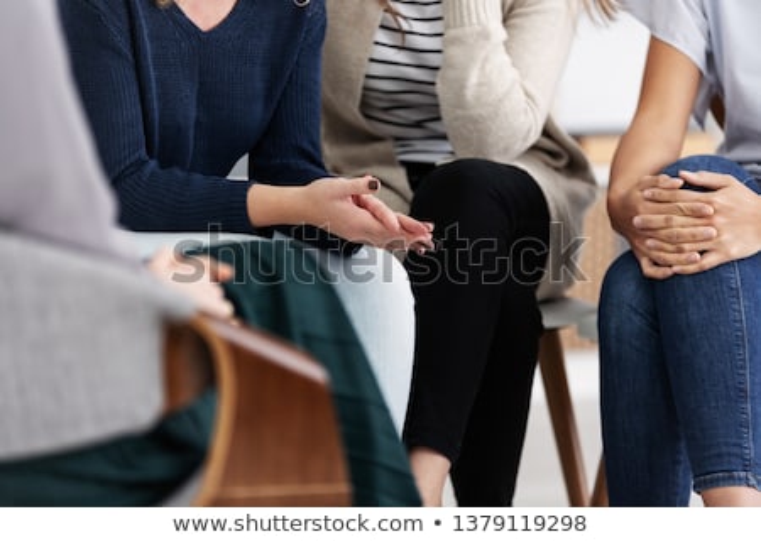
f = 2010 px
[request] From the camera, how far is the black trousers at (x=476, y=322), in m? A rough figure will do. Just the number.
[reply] 2.68
